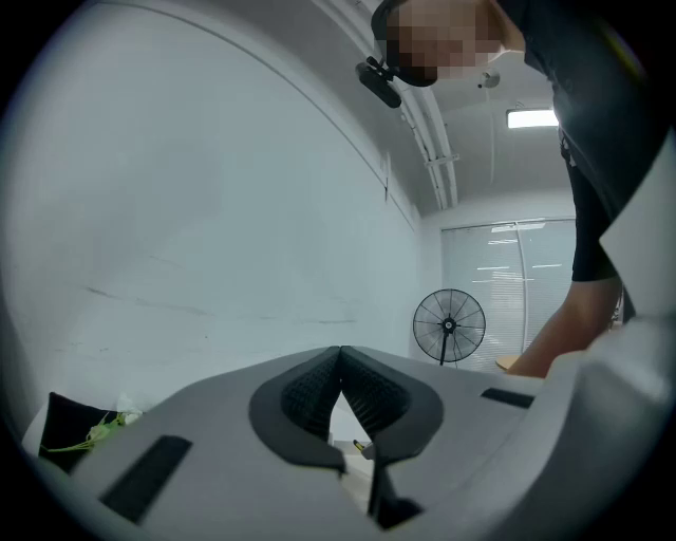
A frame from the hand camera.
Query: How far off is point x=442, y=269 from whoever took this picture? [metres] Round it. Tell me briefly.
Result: In camera coordinates, point x=442, y=269 has a depth of 1.97 metres.
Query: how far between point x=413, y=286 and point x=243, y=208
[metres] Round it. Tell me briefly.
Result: The 3D distance between point x=413, y=286 and point x=243, y=208 comes to 1.70 metres.
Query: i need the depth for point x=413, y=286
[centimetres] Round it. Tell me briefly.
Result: From where the picture was taken, point x=413, y=286 is about 166 centimetres away.
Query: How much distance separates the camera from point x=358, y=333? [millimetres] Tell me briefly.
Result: From the viewpoint of this photo, point x=358, y=333 is 847 millimetres away.
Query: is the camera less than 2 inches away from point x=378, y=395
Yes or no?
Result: no
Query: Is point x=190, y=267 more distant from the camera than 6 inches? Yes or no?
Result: yes
